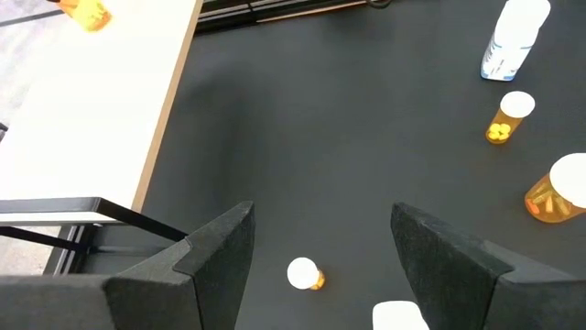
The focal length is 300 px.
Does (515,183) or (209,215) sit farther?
(209,215)

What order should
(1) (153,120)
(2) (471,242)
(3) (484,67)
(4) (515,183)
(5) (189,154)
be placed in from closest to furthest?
1. (2) (471,242)
2. (1) (153,120)
3. (4) (515,183)
4. (3) (484,67)
5. (5) (189,154)

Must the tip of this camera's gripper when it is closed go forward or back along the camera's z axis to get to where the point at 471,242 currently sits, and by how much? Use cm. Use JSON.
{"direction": "back", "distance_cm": 3.7}

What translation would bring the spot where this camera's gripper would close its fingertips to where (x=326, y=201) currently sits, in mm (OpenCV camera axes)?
(27, 20, 245)

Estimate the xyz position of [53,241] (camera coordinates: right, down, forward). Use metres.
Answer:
(-0.293, 0.089, 0.355)

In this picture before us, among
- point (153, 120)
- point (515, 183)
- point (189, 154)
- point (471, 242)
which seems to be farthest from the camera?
point (189, 154)

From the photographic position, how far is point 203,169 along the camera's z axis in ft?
1.377

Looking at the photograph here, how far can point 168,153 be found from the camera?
449 millimetres

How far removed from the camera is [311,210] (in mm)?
354

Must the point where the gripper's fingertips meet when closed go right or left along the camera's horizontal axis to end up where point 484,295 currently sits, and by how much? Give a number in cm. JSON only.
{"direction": "right", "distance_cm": 2.9}

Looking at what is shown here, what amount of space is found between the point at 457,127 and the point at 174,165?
383mm

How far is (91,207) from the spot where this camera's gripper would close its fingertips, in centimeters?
17.6

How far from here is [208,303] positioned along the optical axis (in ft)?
0.217

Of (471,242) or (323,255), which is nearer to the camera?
(471,242)

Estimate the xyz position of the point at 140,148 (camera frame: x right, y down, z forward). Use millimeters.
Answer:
(-137, -18, 261)

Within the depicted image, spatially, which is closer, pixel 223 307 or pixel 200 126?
pixel 223 307

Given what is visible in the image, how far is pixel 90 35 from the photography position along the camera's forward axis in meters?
0.364

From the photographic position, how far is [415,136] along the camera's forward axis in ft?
1.186

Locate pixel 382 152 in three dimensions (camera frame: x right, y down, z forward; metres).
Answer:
(0.106, -0.019, 0.363)

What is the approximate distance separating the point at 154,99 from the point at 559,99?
441mm

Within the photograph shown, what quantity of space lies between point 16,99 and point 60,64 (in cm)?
261.4

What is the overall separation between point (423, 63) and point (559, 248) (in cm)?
26.3

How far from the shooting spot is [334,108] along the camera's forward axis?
1.337ft

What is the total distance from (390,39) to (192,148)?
0.334 meters

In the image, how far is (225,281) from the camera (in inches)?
3.01

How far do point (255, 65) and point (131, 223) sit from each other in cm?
33.4

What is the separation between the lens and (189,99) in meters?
0.487
